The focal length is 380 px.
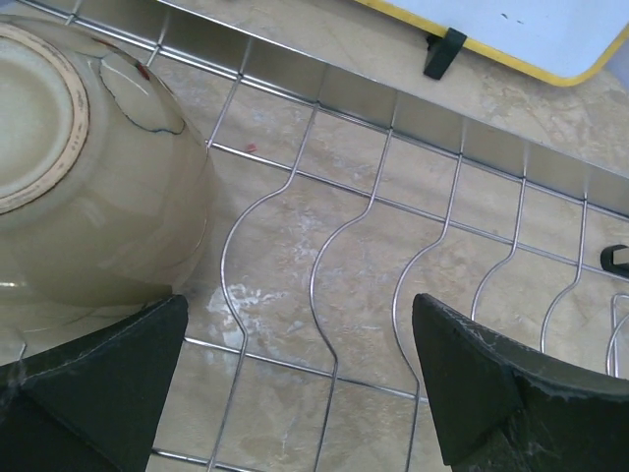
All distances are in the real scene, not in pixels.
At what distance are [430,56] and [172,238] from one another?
219 mm

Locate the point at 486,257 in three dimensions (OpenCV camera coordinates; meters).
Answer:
(0.104, 0.011, 0.238)

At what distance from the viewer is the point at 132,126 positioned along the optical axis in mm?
104

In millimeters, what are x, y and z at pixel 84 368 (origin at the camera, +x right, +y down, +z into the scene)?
(-51, 28, 82)

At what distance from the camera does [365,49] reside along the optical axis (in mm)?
256

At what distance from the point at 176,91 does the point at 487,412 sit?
0.722ft

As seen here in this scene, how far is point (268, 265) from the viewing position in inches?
8.20

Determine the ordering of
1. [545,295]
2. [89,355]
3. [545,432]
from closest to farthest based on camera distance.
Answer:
1. [545,432]
2. [89,355]
3. [545,295]

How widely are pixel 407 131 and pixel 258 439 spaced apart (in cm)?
19.3

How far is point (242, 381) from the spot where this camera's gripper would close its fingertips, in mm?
70

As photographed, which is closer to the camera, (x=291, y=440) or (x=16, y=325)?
(x=16, y=325)

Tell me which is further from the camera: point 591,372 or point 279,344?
point 279,344

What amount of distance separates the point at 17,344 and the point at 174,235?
0.118m

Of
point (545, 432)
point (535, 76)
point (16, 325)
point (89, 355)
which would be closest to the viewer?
point (545, 432)

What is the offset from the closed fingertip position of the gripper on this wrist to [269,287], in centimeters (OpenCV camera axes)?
(-1.9, 0.1, 5.7)

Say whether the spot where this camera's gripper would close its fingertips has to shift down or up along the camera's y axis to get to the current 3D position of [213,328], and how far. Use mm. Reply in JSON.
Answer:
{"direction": "down", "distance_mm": 21}

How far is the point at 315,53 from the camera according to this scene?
247 mm

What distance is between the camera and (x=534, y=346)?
0.231 meters

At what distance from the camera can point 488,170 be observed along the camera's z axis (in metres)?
0.253

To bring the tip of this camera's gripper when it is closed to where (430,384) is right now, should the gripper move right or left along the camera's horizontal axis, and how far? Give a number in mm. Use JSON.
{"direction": "right", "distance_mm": 44}

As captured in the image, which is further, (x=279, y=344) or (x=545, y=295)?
(x=545, y=295)

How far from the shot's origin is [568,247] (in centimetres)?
25.4

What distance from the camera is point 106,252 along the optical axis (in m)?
0.104

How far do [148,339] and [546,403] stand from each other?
10.3cm

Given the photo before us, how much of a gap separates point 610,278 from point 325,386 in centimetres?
20.8

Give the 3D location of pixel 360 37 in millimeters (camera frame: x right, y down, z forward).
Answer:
(28, -136, 257)

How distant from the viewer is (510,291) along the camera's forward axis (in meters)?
0.236
